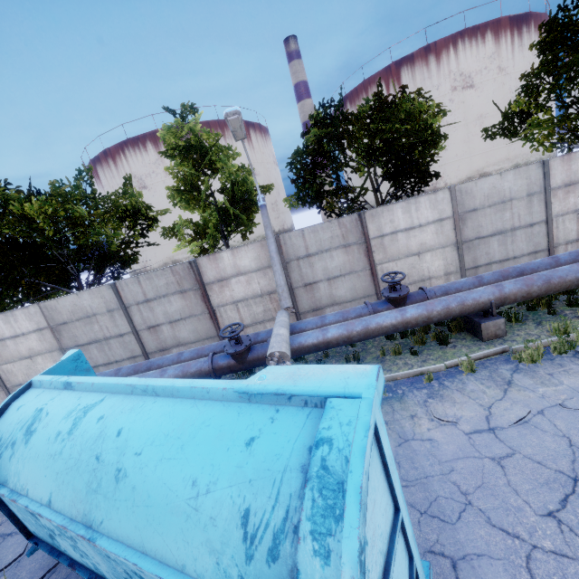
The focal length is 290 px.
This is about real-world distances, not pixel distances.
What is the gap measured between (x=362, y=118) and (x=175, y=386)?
12.3 metres

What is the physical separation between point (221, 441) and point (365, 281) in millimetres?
8344

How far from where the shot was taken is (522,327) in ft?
24.2

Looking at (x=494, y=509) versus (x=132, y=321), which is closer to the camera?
(x=494, y=509)

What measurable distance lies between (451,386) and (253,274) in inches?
258

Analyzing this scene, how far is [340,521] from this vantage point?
1604 millimetres

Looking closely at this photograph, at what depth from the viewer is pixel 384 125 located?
11281 millimetres

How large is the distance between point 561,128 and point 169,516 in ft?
56.6

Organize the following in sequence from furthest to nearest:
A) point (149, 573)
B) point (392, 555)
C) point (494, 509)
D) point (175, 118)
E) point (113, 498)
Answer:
point (175, 118) > point (494, 509) > point (113, 498) > point (149, 573) > point (392, 555)

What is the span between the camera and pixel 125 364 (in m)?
10.8

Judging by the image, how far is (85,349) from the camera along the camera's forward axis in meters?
10.6

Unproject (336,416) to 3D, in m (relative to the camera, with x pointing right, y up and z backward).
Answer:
(0.34, -0.91, -2.08)

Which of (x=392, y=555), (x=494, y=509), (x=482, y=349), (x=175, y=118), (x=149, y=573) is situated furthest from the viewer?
(x=175, y=118)

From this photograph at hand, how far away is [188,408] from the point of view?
9.52ft

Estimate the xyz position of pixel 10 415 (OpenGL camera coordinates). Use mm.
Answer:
(-4135, -1870, -4289)

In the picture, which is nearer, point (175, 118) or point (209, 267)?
point (209, 267)

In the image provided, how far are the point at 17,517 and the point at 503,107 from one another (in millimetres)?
88572

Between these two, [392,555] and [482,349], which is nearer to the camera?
[392,555]

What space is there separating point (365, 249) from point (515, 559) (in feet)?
25.6

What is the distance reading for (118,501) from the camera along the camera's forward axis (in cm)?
257

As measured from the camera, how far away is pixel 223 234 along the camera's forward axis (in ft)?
52.1

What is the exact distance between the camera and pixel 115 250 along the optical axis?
527 inches

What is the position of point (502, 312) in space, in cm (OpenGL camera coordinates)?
(590, -64, -802)
